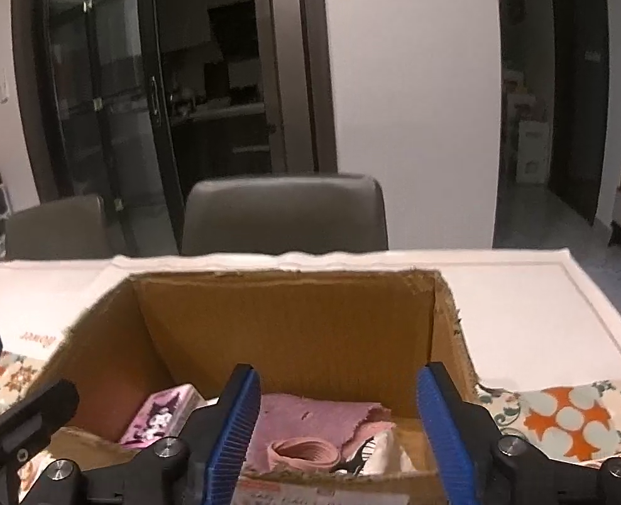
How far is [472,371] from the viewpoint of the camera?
15.4cm

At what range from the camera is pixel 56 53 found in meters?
1.420

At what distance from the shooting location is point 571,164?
2528mm

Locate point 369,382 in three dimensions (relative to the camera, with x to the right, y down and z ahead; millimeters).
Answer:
(44, 97, 278)

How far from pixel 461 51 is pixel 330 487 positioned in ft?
4.362

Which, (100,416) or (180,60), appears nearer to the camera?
(100,416)

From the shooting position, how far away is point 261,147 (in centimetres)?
327.5

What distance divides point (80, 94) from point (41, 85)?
0.918 feet

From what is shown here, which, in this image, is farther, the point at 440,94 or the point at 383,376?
the point at 440,94

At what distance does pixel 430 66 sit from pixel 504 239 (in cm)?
140.9

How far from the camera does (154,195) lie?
1.701 meters

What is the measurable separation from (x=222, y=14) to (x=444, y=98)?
2.769m

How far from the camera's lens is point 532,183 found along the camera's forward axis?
3012 mm

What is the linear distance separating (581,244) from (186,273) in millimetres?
2483

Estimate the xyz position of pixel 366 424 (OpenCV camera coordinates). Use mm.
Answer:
(40, 125, 262)

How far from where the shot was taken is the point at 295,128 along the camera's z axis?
148.1cm

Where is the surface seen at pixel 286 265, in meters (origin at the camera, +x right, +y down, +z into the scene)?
(-0.037, 0.020, 0.585)

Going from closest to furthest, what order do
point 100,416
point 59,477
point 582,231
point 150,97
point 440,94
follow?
point 59,477 → point 100,416 → point 440,94 → point 150,97 → point 582,231

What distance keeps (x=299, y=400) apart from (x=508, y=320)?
27.3cm

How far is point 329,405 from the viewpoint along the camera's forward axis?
0.910 feet

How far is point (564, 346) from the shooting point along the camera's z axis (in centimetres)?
34.8

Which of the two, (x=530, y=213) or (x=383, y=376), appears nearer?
(x=383, y=376)

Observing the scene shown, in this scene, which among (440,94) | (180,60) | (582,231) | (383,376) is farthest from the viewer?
(180,60)
